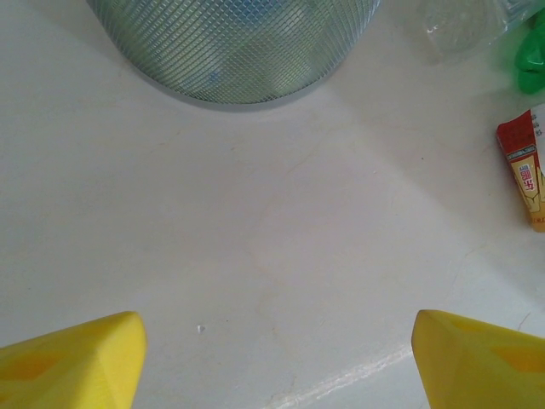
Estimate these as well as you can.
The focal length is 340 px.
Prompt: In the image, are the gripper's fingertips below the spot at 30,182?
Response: Yes.

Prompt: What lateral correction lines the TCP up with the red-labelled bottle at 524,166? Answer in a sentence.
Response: The TCP must translate sideways to align with the red-labelled bottle at 524,166, by 18.6 cm right.

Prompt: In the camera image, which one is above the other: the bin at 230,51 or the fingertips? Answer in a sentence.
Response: The bin at 230,51 appears above the fingertips in the camera image.

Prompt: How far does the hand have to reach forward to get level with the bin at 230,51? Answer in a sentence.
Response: In the gripper's forward direction, the gap from the tips to the bin at 230,51 measures 13.2 cm.

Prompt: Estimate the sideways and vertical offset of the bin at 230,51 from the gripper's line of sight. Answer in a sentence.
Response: In the wrist camera view, aligning the jaws with the bin at 230,51 takes a move of 2.6 cm left and 6.8 cm up.

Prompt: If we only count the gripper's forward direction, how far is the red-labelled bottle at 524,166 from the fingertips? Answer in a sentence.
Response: Ignoring sideways offset, the red-labelled bottle at 524,166 is ahead of the fingertips along the gripper's pointing direction by 16.9 cm.

